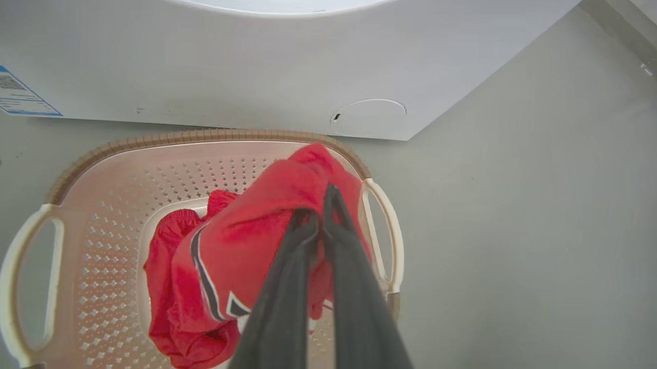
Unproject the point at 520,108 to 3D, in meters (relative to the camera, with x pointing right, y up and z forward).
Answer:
(0.514, 0.186, 0.651)

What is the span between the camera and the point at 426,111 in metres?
0.383

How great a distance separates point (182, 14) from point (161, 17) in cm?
1.9

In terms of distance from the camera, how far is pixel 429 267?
440 millimetres

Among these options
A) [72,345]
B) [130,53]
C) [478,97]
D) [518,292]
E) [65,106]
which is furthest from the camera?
[478,97]

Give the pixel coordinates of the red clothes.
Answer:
(241, 241)

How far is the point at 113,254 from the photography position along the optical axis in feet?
0.907

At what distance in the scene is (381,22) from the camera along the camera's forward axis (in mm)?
228

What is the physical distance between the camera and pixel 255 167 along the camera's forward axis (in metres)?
0.319

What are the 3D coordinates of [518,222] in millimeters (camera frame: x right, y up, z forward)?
(404, -92, 519)

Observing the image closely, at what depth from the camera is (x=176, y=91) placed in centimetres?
30.5

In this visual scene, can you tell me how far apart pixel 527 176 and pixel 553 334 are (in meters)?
0.327

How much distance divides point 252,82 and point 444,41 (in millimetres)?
214

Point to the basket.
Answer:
[154, 138]

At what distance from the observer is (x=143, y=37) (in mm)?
227

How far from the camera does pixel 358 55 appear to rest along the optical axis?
0.266m

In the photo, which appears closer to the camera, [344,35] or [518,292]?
[344,35]

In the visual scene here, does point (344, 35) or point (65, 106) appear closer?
point (344, 35)

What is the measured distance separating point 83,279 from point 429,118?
1.553ft
